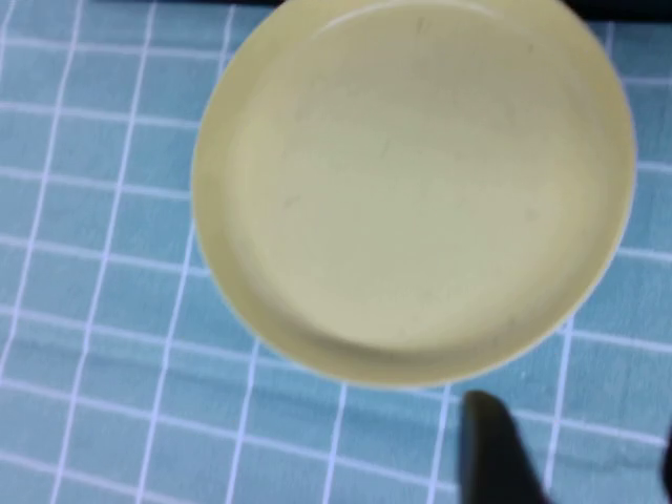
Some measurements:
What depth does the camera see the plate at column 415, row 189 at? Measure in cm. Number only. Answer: 33.3
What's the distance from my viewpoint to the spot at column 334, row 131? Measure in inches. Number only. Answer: 13.7
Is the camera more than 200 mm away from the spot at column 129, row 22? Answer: Yes.
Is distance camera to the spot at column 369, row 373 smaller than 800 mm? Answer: Yes.
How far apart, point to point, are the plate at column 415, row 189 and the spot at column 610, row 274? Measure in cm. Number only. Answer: 10.6
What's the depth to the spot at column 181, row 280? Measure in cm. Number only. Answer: 37.8
